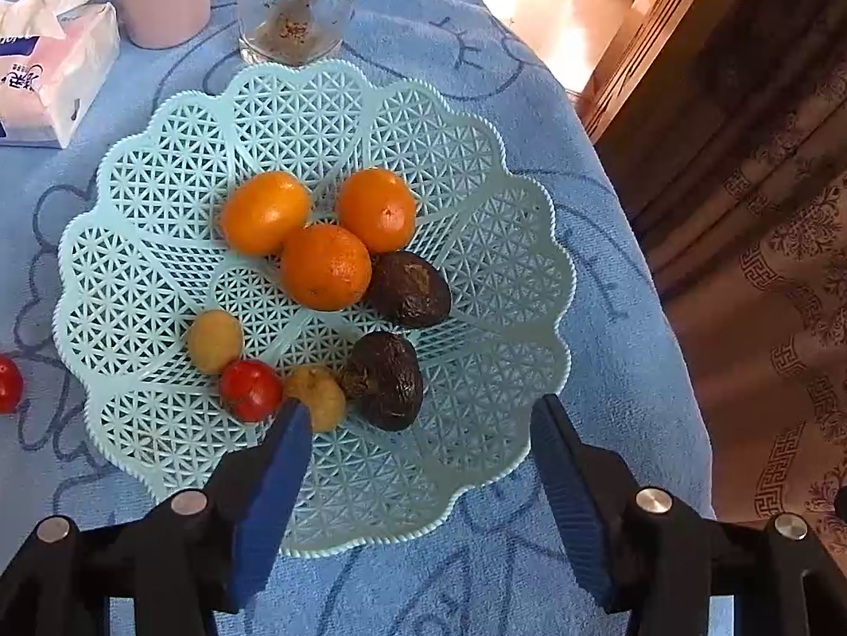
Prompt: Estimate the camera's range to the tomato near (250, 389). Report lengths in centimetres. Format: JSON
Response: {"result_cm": 18.7}

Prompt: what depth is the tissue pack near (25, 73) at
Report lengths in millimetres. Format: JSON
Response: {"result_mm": 193}

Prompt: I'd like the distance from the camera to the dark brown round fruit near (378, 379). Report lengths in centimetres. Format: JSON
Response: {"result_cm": 19.5}

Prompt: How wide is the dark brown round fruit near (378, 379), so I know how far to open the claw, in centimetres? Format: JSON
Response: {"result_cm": 3.5}

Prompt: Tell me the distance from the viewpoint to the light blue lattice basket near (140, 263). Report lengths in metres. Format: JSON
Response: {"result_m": 0.198}

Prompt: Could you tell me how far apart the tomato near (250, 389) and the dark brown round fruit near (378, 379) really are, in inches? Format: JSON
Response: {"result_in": 2.1}

